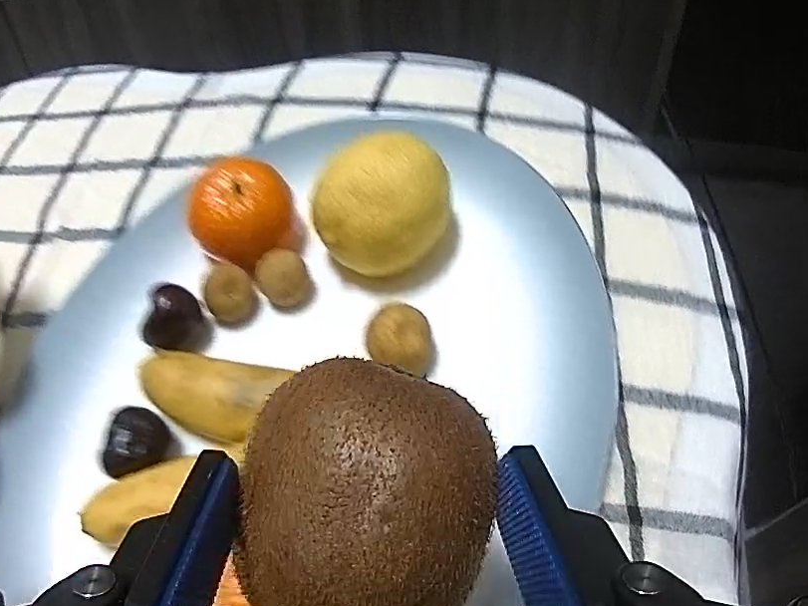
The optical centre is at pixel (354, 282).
Prompt: Suppose the camera sits at the origin with axes x right, y down, z forward. Where, in metres, is the kiwi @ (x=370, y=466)?
Response: [0.001, 0.028, 0.101]

Prompt: What is the position of the lemon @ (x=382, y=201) in metres, measured from the camera along the axes x right, y down, z forward?
Response: [0.006, -0.038, 0.231]

